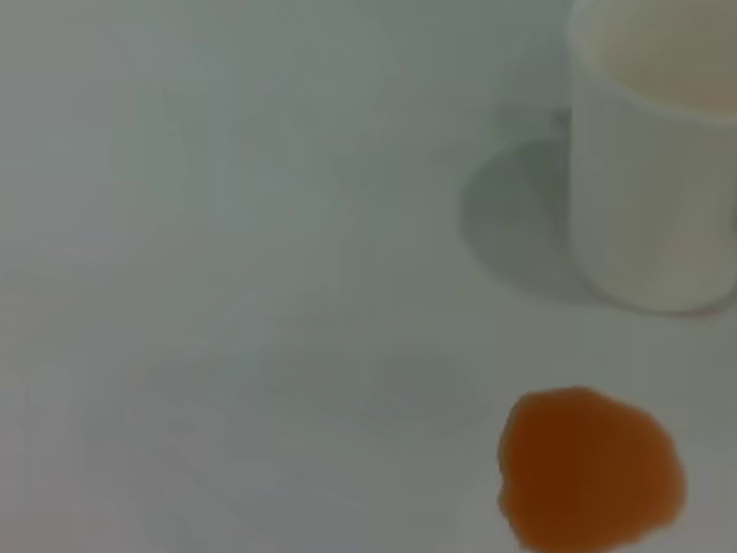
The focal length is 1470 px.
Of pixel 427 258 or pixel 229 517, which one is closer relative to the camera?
pixel 229 517

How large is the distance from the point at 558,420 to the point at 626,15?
0.368 ft

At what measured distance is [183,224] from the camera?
441 mm

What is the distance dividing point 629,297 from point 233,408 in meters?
0.120

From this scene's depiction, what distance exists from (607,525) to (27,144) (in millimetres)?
214

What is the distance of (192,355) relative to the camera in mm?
406

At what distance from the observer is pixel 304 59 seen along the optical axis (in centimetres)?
49.8

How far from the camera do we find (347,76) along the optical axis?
493 millimetres

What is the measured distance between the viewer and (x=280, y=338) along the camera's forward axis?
412 mm

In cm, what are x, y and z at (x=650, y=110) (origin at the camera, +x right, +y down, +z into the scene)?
(7.1, -4.2, 37.1)

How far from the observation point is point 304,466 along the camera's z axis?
15.08 inches

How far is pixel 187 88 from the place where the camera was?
0.484 metres

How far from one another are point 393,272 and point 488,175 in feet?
0.175

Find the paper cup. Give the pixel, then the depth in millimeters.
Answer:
[696,132], 371 millimeters

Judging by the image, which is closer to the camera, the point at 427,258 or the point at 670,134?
the point at 670,134

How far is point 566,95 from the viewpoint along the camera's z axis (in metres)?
0.493

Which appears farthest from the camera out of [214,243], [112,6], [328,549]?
[112,6]

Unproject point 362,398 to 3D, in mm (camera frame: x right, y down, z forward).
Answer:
(-2, 33, 399)
